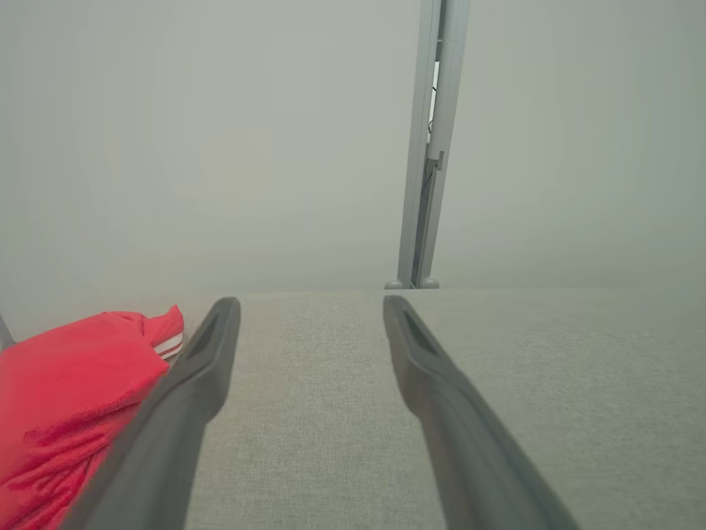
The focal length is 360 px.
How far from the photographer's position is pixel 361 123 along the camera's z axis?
2.134ft

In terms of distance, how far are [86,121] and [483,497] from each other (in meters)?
0.803

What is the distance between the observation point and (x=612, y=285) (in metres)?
0.825

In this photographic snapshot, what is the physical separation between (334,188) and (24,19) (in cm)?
58.9

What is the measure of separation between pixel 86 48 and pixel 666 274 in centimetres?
120.9

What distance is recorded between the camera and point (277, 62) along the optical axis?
600 mm

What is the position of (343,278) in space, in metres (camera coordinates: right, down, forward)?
(-0.022, 0.030, 0.779)

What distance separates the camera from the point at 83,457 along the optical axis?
210mm

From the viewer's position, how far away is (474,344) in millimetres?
365

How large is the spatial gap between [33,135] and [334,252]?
2.006 ft

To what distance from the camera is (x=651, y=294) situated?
497mm

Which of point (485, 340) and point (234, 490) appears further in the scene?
point (485, 340)

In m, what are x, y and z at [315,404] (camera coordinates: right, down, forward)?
(-0.030, 0.113, 0.283)

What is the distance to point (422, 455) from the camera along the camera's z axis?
0.245m

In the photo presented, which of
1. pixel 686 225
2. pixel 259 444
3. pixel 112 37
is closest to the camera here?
pixel 259 444

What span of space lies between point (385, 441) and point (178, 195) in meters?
0.616

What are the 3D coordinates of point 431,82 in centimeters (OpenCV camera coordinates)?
(13.2, -31.0, 63.6)

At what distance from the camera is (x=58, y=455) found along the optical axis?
0.203 meters

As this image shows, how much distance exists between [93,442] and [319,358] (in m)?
0.189

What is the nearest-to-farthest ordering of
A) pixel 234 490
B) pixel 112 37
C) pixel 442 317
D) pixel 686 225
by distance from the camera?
pixel 234 490
pixel 442 317
pixel 112 37
pixel 686 225

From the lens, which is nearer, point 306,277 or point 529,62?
point 529,62

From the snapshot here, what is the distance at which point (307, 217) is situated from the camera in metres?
0.715

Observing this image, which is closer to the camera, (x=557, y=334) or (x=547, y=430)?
(x=547, y=430)
